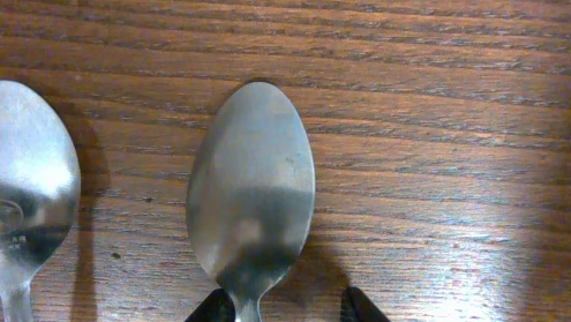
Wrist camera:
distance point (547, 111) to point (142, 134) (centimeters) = 9.3
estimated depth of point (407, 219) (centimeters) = 9.0
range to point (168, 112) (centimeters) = 8.6
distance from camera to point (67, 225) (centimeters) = 8.3
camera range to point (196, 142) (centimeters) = 8.7
